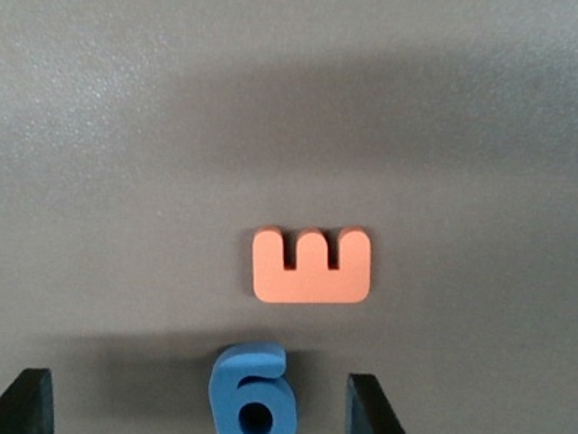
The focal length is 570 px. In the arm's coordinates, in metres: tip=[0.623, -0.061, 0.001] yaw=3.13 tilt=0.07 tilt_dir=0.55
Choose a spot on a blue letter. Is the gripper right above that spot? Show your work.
Blue letter: pixel (251, 401)
Where the gripper would land: (201, 397)
Gap right in the image ≈ 0.016 m
Gap up in the image ≈ 0.003 m
Image right, in the arm's axes = (cos(yaw), sin(yaw)) = (cos(3.13), sin(3.13)) = (-1.000, 0.012)
Image up, in the arm's axes = (-sin(yaw), cos(yaw)) = (-0.012, -1.000)
Move = gap right × image right + gap up × image up = 0.016 × (-1.000, 0.012) + 0.003 × (-0.012, -1.000) = (-0.016, -0.003) m
New position = tip + move = (0.623, -0.061) + (-0.016, -0.003) = (0.607, -0.064) m
Distance to move = √((-0.016)² + (-0.003)²) = 0.016 m
Lined up (within 0.02 m)? 0.016 < 0.02, so yes
